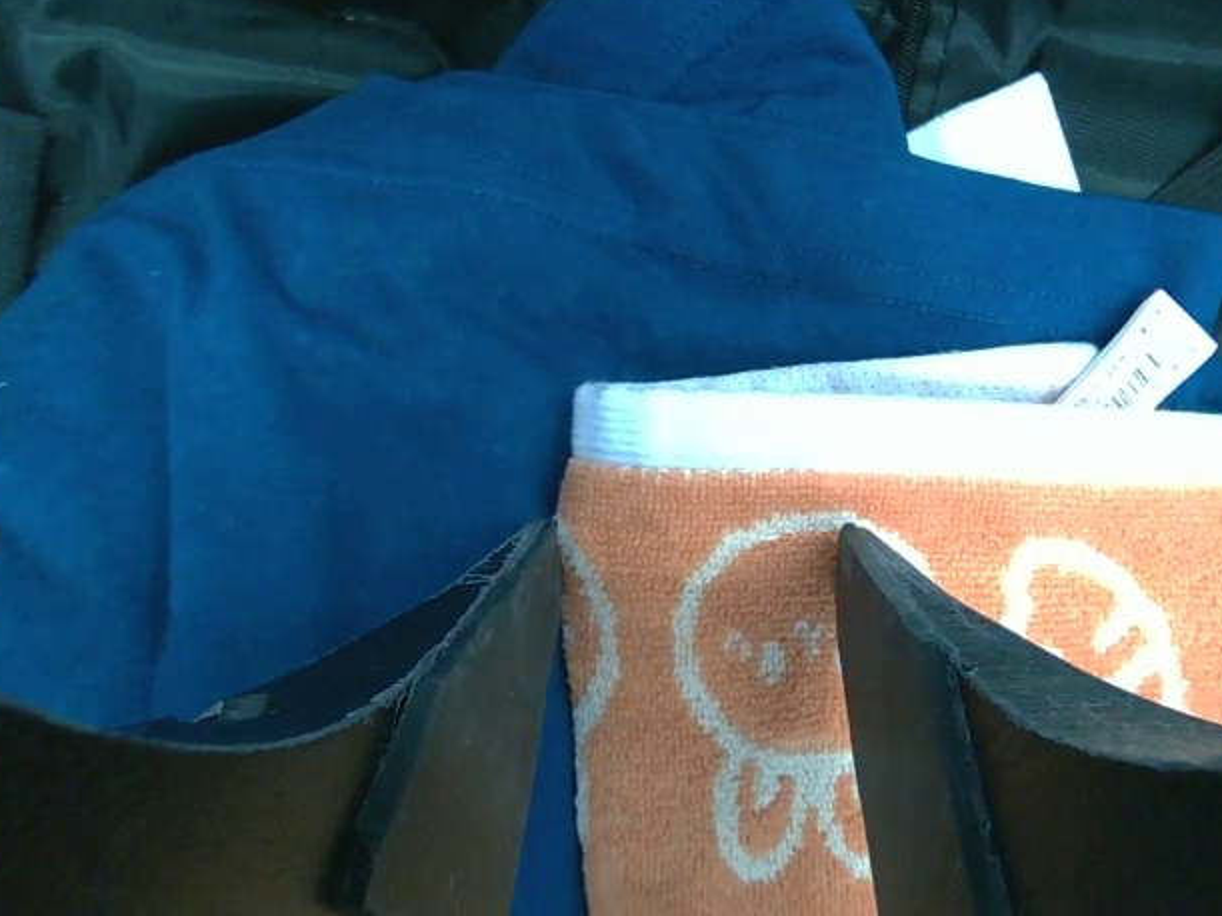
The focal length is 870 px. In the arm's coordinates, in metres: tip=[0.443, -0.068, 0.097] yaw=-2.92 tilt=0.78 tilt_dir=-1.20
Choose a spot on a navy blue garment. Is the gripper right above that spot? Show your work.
Navy blue garment: at (283, 357)
Where the gripper would land: (697, 545)
Gap right in the picture ~ -0.066 m
Gap up in the picture ~ 0.031 m
Picture right, in the arm's axes = (cos(yaw), sin(yaw)) = (cos(-2.92), sin(-2.92)) = (-0.976, -0.220)
Picture up, in the arm's axes = (-sin(yaw), cos(yaw)) = (0.220, -0.976)
Move = gap right * picture right + gap up * picture up = -0.066 * (-0.976, -0.220) + 0.031 * (0.220, -0.976) = (0.071, -0.016) m
Target = tip + move = (0.443, -0.068) + (0.071, -0.016) = (0.514, -0.084) m
Distance to move = sqrt(0.071**2 + (-0.016)**2) = 0.073 m
Lined up (within 0.02 m)? 0.073 >= 0.02, so no
